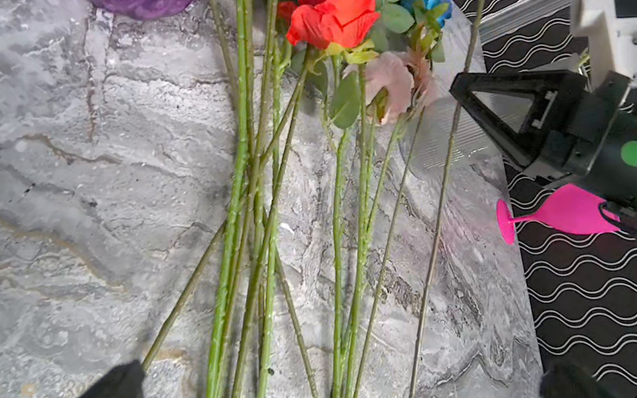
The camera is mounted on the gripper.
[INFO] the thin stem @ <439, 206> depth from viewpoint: 524 mm
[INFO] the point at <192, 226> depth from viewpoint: 271 mm
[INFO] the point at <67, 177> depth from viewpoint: 222 mm
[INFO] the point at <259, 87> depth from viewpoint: 334 mm
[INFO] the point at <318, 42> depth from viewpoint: 311 mm
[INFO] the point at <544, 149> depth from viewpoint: 256 mm
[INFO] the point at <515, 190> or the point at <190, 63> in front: The point at <190, 63>
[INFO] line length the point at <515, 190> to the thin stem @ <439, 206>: 388 mm
